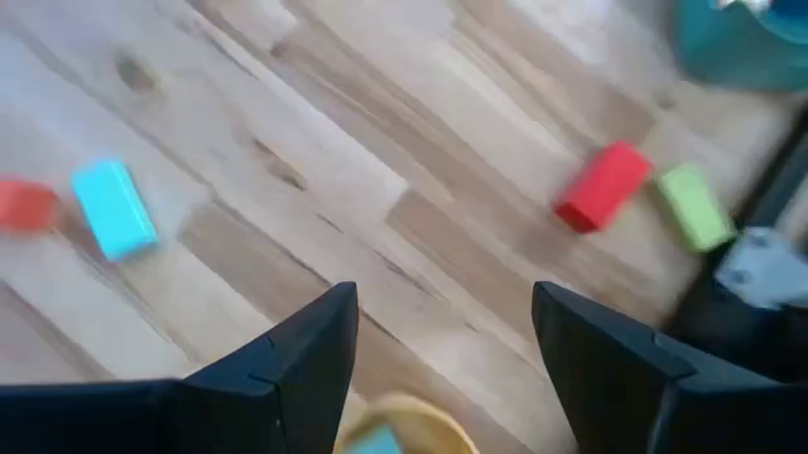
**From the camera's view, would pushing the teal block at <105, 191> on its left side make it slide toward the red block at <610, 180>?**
yes

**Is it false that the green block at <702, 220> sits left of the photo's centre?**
yes

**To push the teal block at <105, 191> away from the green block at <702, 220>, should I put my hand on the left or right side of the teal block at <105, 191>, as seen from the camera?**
right

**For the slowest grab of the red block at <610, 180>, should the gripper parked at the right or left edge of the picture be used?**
left

